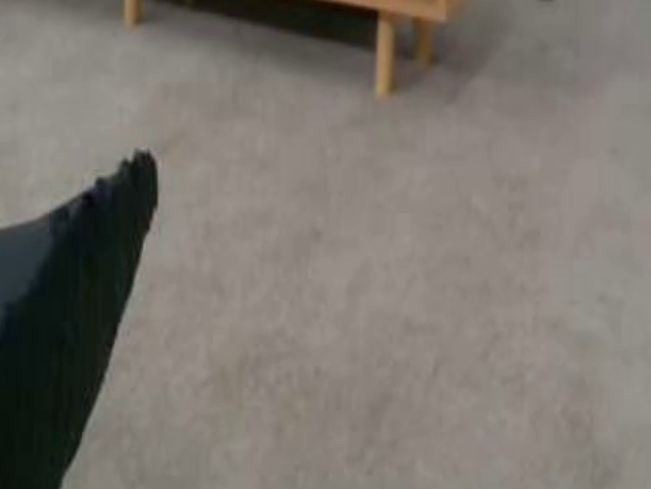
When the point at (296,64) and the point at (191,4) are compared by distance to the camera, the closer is the point at (296,64).
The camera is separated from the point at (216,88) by 1.41m.
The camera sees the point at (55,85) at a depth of 1.43m.
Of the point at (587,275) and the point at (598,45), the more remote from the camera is the point at (598,45).
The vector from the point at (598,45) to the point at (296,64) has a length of 0.71m.
